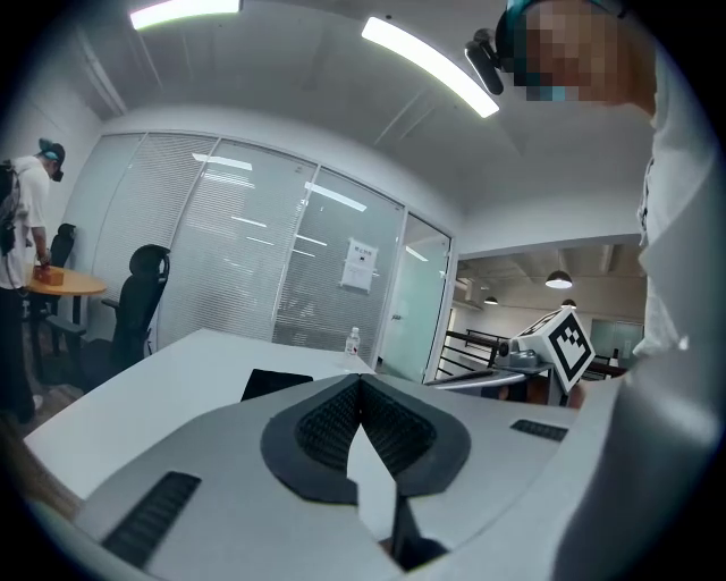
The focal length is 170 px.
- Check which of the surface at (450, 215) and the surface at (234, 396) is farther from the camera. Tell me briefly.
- It's the surface at (450, 215).
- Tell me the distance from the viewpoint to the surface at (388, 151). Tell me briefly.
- It's 1.8 m away.
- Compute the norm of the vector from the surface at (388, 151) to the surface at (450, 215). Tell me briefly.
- My estimate is 1.3 m.
